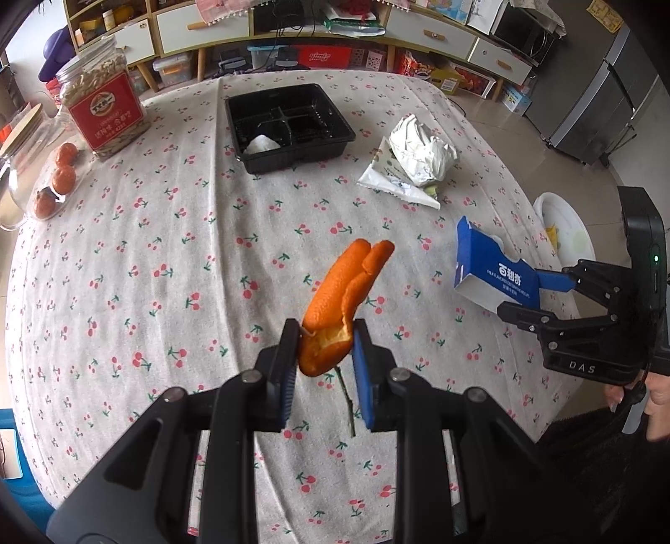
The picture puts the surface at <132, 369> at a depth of 14.6 centimetres.
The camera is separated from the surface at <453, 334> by 19.1 centimetres.
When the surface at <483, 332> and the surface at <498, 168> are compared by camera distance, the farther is the surface at <498, 168>.
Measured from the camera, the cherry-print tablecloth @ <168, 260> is 18.5 centimetres away.
